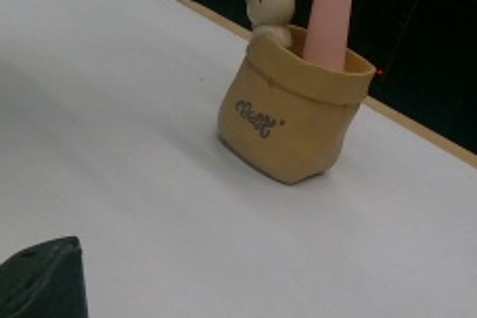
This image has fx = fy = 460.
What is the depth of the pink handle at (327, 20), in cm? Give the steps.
Real size ≈ 2.3 cm
Opposite edges: (310, 18), (348, 23)
Apparent size = √((348 - 310)² + (23 - 18)²) = 38 px
Distance from the camera = focal length × real size / apparent size = 460 × 2.3 / 38 = 27.8 cm
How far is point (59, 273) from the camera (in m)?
0.078
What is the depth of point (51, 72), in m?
0.329
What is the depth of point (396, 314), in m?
0.221
